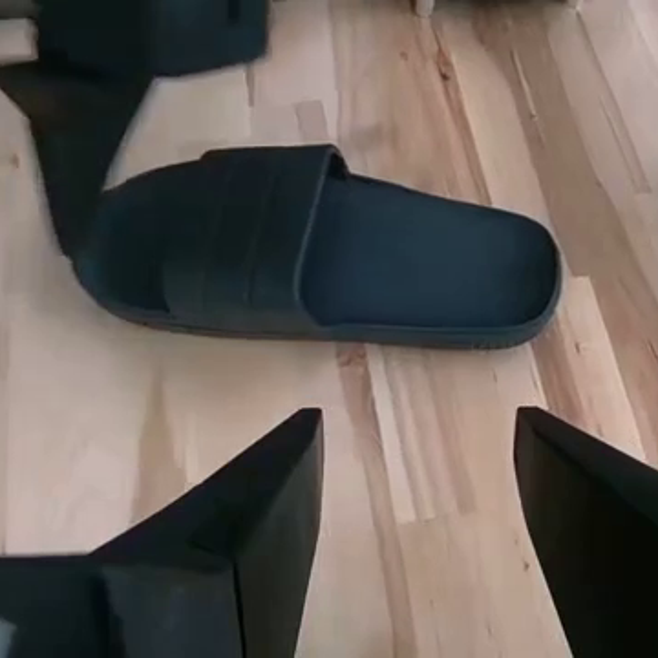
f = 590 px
If a right-to-left scan line sweeps across the photo, does it pass the gripper before or after the black slide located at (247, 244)? -> before
Which direction in the camera image, right or left, would you advise sending the gripper so it ends up nearer the black slide? -> left
